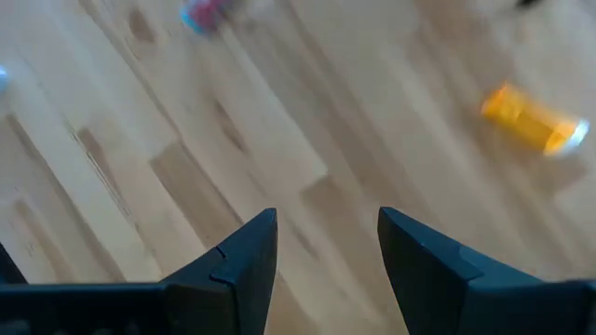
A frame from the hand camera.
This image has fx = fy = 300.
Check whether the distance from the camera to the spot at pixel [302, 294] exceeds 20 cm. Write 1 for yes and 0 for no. 1
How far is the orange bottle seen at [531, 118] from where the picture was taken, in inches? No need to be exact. 9 in
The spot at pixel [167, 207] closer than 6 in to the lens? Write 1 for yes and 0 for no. 0
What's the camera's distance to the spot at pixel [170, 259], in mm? 283 mm
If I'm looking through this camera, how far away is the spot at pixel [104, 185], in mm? 284 mm
